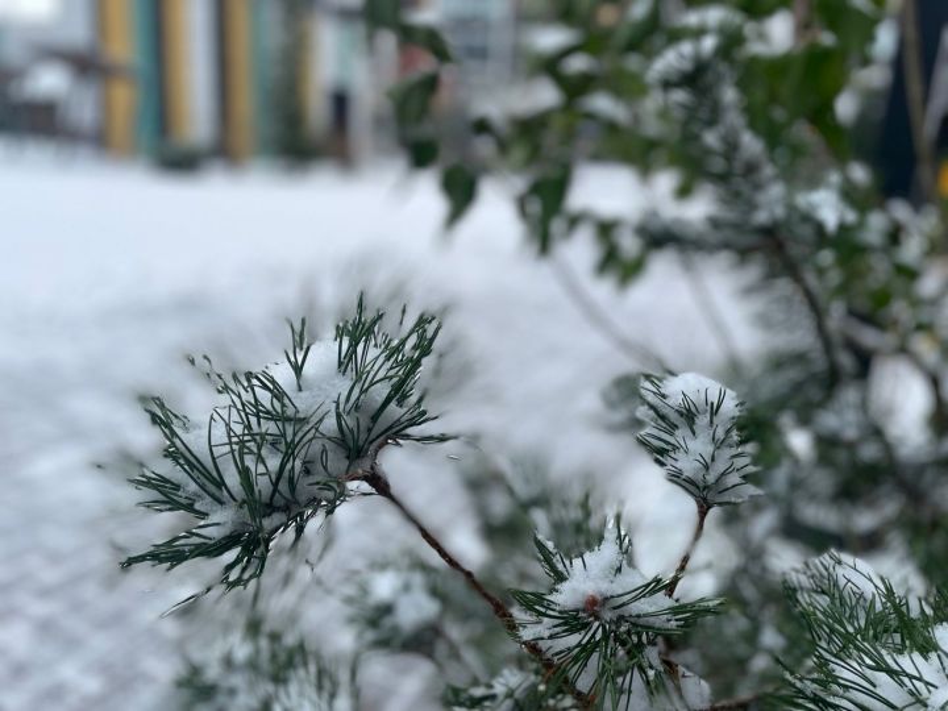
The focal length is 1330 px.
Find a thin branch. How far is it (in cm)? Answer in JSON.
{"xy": [472, 579], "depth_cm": 48.4}
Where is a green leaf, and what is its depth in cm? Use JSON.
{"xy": [545, 202], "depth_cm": 76.0}
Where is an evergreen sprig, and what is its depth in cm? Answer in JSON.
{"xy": [286, 440], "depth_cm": 44.9}
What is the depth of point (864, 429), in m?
0.85
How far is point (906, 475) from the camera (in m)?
0.89
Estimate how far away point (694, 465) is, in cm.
46.8
